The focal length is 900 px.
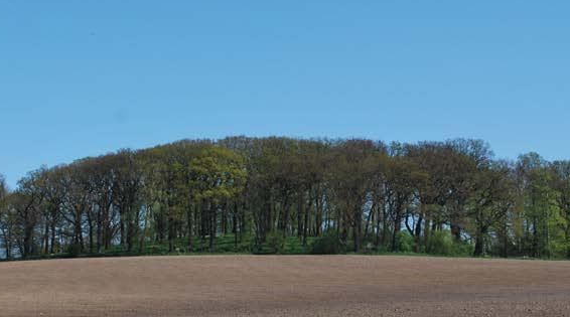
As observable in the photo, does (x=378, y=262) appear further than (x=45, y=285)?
Yes

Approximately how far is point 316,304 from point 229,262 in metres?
40.2

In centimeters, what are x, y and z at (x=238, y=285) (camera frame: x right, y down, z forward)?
(-267, 728, 5149)

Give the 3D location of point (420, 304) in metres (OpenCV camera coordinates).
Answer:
(5.04, 5.44, 33.20)

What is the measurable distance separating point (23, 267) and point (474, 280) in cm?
3964

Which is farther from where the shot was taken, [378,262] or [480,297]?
[378,262]

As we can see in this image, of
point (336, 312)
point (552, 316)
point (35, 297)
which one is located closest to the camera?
point (552, 316)

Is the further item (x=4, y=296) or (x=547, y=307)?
(x=4, y=296)

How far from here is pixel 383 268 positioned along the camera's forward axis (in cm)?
6612

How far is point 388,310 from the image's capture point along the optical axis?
30.6 meters

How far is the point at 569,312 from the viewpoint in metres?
26.9

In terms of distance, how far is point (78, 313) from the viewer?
33.2 metres

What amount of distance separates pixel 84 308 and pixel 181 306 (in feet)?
12.5

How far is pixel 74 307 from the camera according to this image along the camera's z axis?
119 feet

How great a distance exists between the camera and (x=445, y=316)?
2739cm

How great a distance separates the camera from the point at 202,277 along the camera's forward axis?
59.1 meters

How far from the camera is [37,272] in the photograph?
67.5 m

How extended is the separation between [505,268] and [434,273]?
28.8ft

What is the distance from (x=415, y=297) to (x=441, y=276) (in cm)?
1976

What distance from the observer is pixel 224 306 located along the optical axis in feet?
118

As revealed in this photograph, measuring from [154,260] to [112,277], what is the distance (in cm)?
1951

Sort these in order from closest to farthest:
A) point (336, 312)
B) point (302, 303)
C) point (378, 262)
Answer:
point (336, 312) < point (302, 303) < point (378, 262)

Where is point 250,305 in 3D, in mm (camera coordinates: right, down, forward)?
(-1385, 5913, 36091)
